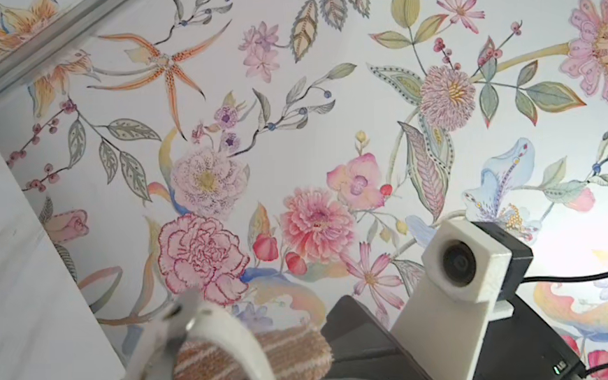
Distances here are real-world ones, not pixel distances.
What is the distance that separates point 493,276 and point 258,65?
60.3 cm

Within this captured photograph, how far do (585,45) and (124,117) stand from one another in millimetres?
757

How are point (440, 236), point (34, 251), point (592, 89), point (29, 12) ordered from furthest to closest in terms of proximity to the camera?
1. point (592, 89)
2. point (29, 12)
3. point (34, 251)
4. point (440, 236)

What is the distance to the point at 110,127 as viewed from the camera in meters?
0.758

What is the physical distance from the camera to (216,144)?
29.78 inches

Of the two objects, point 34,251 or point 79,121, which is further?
point 79,121

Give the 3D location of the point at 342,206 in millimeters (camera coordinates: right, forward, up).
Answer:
(59, 752, -21)

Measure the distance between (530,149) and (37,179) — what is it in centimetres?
79.4

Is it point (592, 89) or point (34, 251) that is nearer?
point (34, 251)

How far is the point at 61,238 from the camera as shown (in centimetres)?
75.0

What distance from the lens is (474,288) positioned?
0.231 meters

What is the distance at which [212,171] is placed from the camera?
75.4 cm

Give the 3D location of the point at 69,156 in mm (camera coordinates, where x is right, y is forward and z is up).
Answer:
(-385, 756, 53)

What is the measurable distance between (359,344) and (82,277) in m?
0.636

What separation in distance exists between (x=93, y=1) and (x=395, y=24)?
1.635 feet

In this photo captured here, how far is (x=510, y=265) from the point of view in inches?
9.33

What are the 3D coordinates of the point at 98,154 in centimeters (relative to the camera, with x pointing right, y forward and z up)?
(-33.7, 75.6, 5.7)

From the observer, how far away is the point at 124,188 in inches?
29.67

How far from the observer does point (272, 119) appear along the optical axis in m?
0.758

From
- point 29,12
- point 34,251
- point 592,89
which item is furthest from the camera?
point 592,89

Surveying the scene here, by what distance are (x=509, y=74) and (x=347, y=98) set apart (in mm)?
263

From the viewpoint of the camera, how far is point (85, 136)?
758 millimetres

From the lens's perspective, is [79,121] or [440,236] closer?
[440,236]
